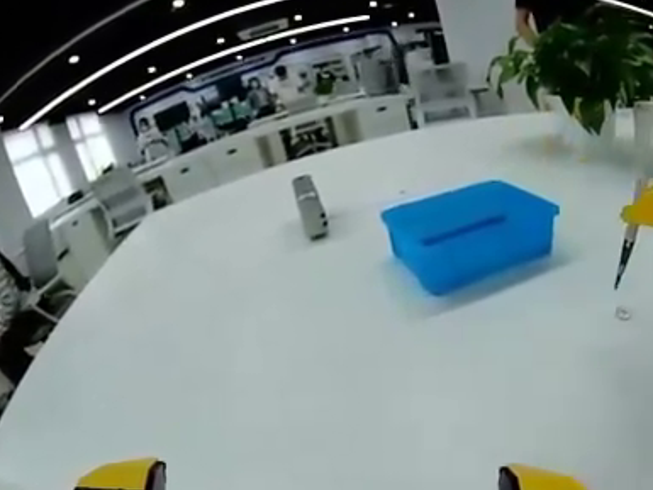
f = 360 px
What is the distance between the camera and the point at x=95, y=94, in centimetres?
464.2 centimetres
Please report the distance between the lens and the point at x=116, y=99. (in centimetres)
477.8 centimetres
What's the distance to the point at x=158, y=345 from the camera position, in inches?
14.9 inches
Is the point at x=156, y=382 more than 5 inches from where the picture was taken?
yep
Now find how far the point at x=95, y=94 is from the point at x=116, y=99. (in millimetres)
414 millimetres
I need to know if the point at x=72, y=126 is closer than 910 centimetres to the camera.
yep
